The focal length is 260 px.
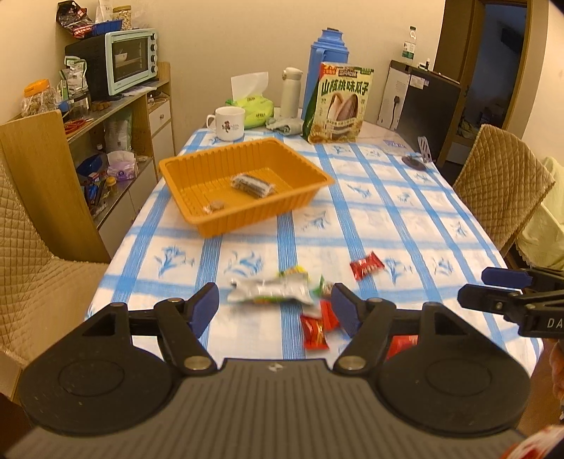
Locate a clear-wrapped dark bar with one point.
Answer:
[252,185]

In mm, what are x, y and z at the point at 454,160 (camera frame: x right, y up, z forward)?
(2401, 844, 2842)

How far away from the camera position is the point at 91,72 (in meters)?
0.784

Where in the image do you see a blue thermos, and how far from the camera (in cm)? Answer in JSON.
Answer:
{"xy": [329, 46], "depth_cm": 66.3}

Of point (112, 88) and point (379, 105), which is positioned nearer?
point (112, 88)

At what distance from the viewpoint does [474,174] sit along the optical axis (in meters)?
0.893

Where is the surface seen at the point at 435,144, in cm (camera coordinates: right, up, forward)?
(82.1, 40.1, 112.2)

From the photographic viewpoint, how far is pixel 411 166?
0.721m

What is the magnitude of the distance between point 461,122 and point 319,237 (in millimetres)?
3531

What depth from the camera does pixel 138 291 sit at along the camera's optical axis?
1.068 feet

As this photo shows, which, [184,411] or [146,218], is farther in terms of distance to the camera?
[146,218]

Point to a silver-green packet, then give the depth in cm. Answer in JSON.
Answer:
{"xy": [271, 291], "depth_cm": 32.7}

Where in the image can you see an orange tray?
(219,226)

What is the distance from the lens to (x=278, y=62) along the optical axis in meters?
1.213

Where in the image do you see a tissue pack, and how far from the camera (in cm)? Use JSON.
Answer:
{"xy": [254, 109], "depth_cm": 77.2}

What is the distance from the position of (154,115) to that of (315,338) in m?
1.313

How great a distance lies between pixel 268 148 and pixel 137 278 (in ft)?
1.296

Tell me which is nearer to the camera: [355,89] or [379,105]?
[355,89]

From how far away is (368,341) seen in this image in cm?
6.8

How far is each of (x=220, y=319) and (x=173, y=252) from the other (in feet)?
0.458

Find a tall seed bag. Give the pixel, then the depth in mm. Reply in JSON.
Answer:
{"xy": [340, 102], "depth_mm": 682}

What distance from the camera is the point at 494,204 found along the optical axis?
790 mm

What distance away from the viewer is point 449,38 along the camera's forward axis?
1.774 meters
